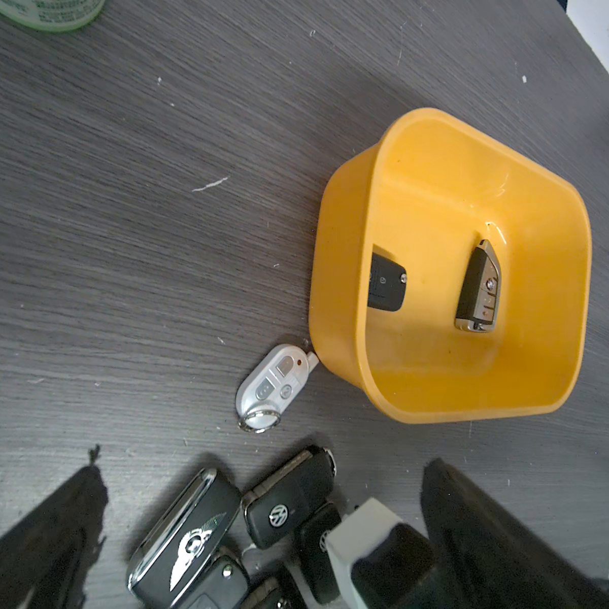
Q: Answer false or true: the silver car key seen at 175,552 is to the right of the black flip key seen at 294,491.
A: False
Q: Would the claim 'the black flip key seen at 294,491 sits to the left of the silver car key seen at 175,552 from the camera's view' be accurate?
A: No
